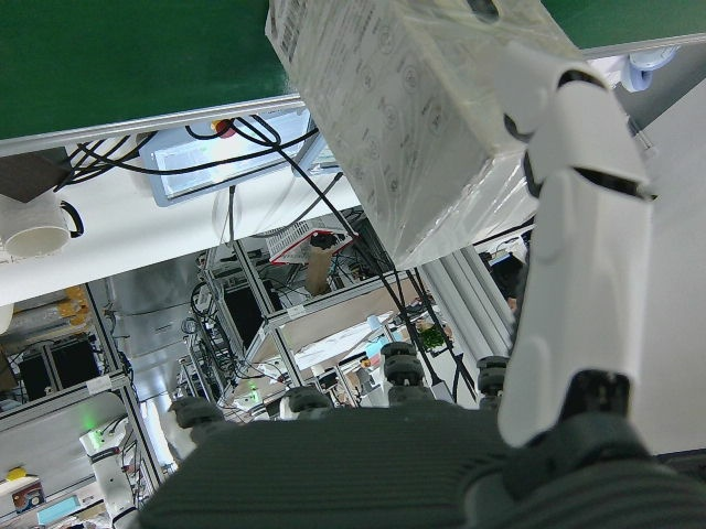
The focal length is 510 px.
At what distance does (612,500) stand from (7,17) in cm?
31.4

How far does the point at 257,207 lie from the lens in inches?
44.99

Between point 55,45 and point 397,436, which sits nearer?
point 397,436

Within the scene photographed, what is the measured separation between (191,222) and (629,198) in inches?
41.11

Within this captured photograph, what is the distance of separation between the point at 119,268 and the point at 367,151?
3.224 feet

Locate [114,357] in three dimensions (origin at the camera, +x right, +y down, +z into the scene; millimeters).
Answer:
(-934, 349, 1988)

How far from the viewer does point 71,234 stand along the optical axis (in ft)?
2.518

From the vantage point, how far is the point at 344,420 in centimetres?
12.5

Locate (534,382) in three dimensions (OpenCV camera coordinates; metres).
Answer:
(0.034, 0.022, 0.098)

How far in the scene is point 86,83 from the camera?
0.957 ft

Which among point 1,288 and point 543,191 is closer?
point 543,191

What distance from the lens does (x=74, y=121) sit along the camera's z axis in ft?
0.998

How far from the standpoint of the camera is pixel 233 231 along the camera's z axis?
110.0 cm

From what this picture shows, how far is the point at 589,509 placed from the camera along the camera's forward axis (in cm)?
8.1

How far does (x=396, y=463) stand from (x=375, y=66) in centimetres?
17.9

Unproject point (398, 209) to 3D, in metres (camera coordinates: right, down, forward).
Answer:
(0.021, -0.027, 0.240)

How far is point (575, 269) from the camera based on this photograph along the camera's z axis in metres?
0.094

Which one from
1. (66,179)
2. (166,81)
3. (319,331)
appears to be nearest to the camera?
(166,81)

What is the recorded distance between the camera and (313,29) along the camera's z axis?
0.874 ft

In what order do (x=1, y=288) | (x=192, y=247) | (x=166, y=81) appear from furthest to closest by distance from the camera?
(x=192, y=247) → (x=1, y=288) → (x=166, y=81)

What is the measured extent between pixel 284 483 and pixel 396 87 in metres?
0.172

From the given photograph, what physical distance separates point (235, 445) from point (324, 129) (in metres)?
0.204

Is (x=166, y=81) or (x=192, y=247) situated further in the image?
(x=192, y=247)
